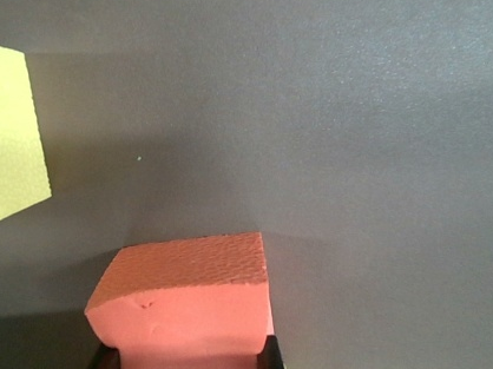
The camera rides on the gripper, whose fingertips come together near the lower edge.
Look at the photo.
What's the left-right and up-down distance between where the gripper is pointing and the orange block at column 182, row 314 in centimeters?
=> left: 0.1, then up: 2.6
